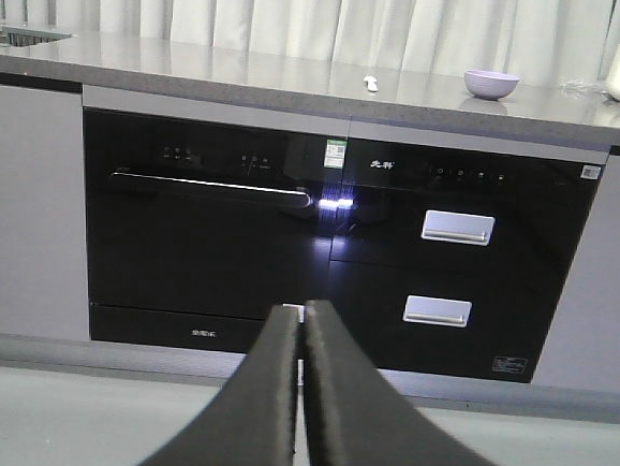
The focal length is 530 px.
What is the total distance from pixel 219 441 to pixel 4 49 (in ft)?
4.406

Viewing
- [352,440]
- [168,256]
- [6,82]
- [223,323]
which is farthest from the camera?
[223,323]

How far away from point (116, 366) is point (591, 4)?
1.754 m

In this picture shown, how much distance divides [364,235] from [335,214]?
0.090 m

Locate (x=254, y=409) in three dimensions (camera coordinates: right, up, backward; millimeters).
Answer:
(-8, -25, -79)

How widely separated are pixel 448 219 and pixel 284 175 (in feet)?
1.311

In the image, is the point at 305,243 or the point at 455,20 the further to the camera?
the point at 455,20

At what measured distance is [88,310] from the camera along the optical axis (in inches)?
53.78

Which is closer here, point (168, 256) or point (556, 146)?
point (556, 146)

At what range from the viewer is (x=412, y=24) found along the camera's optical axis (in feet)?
5.474

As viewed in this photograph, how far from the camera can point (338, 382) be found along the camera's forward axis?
8.6cm

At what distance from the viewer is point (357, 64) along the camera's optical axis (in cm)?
172.2

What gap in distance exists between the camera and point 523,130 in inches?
46.01

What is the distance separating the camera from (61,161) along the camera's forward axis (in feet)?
3.911

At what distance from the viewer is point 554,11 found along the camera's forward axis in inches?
65.03

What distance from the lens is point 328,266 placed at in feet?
4.354

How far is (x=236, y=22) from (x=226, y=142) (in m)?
0.668

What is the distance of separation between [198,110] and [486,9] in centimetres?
101.9

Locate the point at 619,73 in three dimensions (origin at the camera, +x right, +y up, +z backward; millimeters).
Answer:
(879, 455, -1551)

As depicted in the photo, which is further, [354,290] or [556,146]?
[354,290]

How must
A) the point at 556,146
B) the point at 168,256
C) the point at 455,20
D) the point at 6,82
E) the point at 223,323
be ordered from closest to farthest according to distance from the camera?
1. the point at 6,82
2. the point at 556,146
3. the point at 168,256
4. the point at 223,323
5. the point at 455,20

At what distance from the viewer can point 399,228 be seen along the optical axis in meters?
1.285

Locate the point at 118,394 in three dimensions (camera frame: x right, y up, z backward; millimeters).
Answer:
(-487, -410, -1396)
